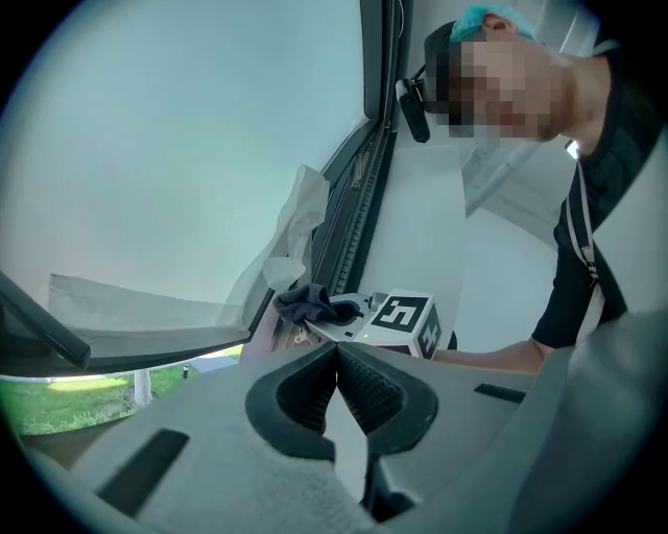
Could a parallel gripper set to 10 centimeters close around the cloth seen at (303, 302)? Write 1 for yes and 0 for no.
=> 1
Tell me the distance between the camera and the cloth seen at (303, 302).
=> About 23.2 centimeters from the camera.
The cloth seen at (303, 302) — how long is it?
=> around 7.9 centimeters
